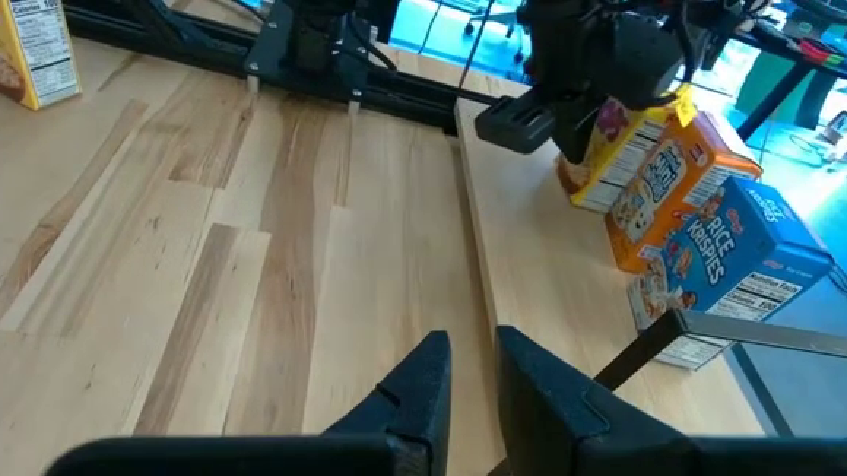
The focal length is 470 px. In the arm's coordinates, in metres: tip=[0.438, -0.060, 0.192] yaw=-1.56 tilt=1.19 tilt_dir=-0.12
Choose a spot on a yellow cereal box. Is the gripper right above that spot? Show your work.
Yellow cereal box: at (600, 146)
Spot straight below the gripper: below the image
Gap right in the image ≈ 0.173 m
Gap up in the image ≈ 0.312 m
Image right, in the arm's axes = (cos(yaw), sin(yaw)) = (cos(-1.56), sin(-1.56)) = (0.011, -1.000)
Image up, in the arm's axes = (-sin(yaw), cos(yaw)) = (1.000, 0.011)
Move = gap right × image right + gap up × image up = 0.173 × (0.011, -1.000) + 0.312 × (1.000, 0.011) = (0.314, -0.170) m
Goal = tip + move = (0.438, -0.060) + (0.314, -0.170) = (0.752, -0.230) m
Distance to move = √(0.314² + (-0.170)²) = 0.357 m
Lined up (within 0.02 m)? 0.357 ≥ 0.02, so no
